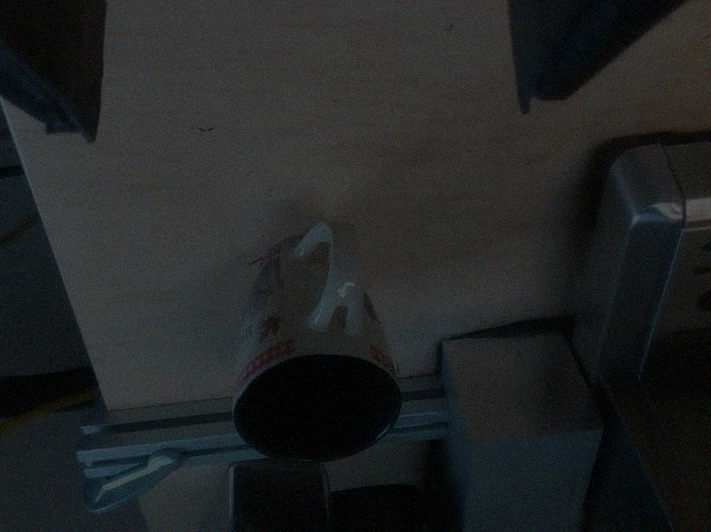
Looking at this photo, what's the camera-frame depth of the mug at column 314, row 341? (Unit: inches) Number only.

14.1

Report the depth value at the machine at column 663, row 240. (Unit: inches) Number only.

15.5

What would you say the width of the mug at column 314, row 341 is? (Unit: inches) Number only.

3.0

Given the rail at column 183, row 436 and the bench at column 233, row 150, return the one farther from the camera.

rail

